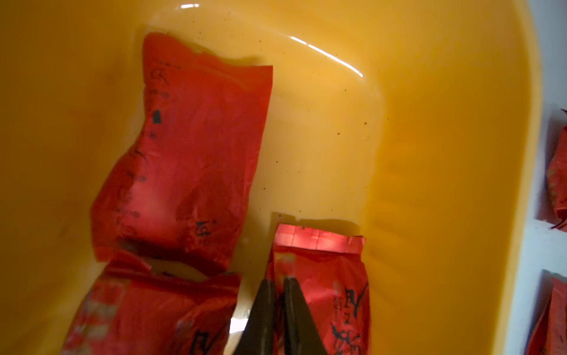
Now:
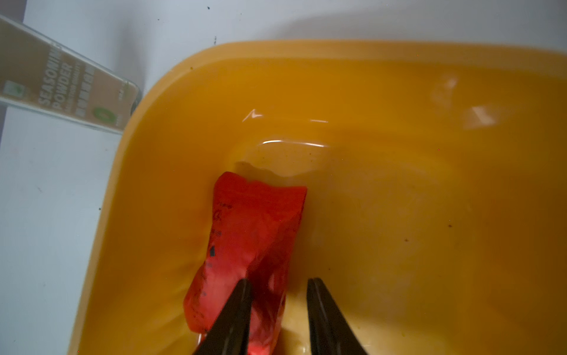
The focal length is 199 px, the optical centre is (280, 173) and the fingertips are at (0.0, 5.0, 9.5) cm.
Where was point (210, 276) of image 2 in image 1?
[152, 152]
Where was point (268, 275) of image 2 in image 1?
[236, 158]
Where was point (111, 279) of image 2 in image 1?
out of view
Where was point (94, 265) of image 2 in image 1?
out of view
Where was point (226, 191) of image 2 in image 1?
[166, 49]
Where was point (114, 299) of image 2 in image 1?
out of view
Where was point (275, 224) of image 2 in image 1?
[243, 99]
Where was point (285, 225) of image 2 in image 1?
[256, 101]
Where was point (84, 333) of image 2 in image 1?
out of view
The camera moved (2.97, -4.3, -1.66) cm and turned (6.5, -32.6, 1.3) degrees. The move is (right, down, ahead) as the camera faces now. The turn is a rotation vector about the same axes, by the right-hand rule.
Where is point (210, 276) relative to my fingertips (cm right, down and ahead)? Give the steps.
Match in image 1: (152, 152)
Lens distortion: small
With the camera's turn undone = (152, 152) rotated by (-6.5, 32.6, -1.3) degrees = (280, 178)
Disparity in y = 178 - 276 = -98 px
Pixels from centre = 178 - 173 = 5 px
Depth = (focal length * move down - pixels from centre * move ahead) / disparity = (199 * (-4.3) - 5 * (-1.66)) / (-98) = (-855.7 - (-8.3)) / (-98) = -847.4 / (-98) = 8.6 cm
Right of the camera ~ -3.1 cm
Down from the camera ~ 4.2 cm
Offset = (right, down, depth) - fingertips = (-3.1, 4.2, 8.6) - (0.0, 5.0, 9.5) = (-3.1, -0.8, -0.9) cm
Would closing now pinch that exact spot? maybe
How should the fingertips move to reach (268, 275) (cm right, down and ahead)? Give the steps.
Match in image 1: (236, 158)
Lens distortion: small
With the camera's turn undone = (236, 158) rotated by (-6.5, 32.6, -1.3) degrees = (353, 181)
Disparity in y = 181 - 275 = -94 px
Pixels from centre = 181 - 173 = 8 px
Depth = (focal length * move down - pixels from centre * move ahead) / disparity = (199 * (-4.3) - 8 * (-1.66)) / (-94) = (-855.7 - (-13.28)) / (-94) = -842.42 / (-94) = 9.0 cm
Right of the camera ~ -0.5 cm
Down from the camera ~ 4.3 cm
Offset = (right, down, depth) - fingertips = (-0.5, 4.3, 9.0) - (0.0, 5.0, 9.5) = (-0.5, -0.7, -0.5) cm
Would closing now pinch that exact spot? yes
